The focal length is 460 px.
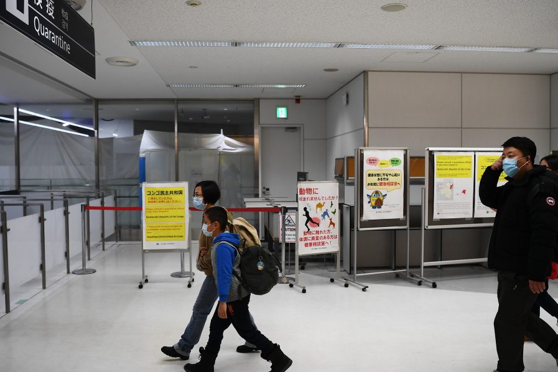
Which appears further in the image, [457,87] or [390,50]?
[457,87]

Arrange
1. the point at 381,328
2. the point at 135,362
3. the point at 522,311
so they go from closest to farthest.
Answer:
the point at 522,311
the point at 135,362
the point at 381,328

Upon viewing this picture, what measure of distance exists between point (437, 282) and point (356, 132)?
262 cm

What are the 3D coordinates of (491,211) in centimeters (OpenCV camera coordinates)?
(291, 35, 621)

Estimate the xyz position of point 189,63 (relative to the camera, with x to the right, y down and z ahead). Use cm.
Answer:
(-124, -170, 634)

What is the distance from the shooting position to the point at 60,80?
7.66 metres

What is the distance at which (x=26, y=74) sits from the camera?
6.81 meters

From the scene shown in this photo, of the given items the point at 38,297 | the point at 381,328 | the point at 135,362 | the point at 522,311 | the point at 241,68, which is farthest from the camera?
the point at 241,68

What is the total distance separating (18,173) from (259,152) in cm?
448

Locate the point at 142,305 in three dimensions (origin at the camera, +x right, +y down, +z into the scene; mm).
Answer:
(-1481, 1303, 5007)

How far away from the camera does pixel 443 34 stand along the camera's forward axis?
4994 mm

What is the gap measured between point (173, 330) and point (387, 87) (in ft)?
15.2

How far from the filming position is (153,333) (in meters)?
4.16

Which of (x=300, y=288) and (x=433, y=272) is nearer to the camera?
(x=300, y=288)

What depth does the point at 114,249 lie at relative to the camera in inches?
332

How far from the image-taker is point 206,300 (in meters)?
3.47

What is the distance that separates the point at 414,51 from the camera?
5.65 metres

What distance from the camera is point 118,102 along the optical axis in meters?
9.55

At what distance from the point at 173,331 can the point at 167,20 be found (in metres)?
2.99

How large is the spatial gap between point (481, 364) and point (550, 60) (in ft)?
15.0

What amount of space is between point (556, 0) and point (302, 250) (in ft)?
12.1

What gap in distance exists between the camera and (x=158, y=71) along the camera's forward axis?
6.97 m

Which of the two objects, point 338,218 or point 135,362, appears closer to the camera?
point 135,362
